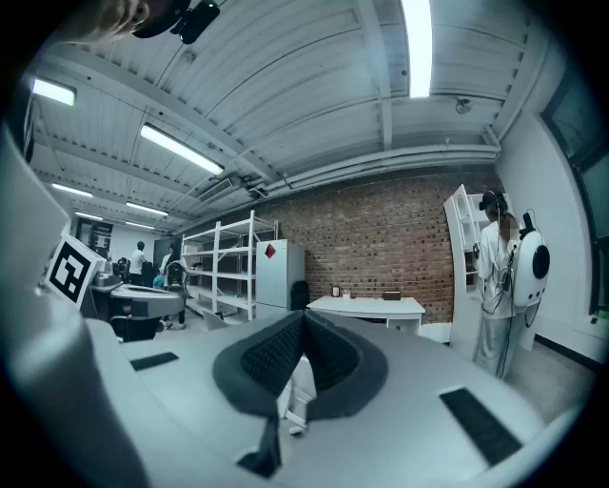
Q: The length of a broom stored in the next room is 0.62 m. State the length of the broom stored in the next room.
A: 0.62 m
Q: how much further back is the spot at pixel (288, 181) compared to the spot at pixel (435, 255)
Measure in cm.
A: roughly 68 cm
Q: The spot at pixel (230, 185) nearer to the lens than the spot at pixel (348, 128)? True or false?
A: false
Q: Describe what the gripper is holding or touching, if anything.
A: The gripper doesn't appear to be holding or touching any object.
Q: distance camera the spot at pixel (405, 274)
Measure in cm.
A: roughly 155 cm
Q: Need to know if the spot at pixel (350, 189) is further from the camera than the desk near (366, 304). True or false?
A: true
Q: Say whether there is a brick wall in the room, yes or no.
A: Yes, there is a brick wall at the back of the room.
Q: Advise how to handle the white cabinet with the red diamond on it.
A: Open its door slowly and avoid tipping or pushing the cabinet, since it is tall and may be heavy.
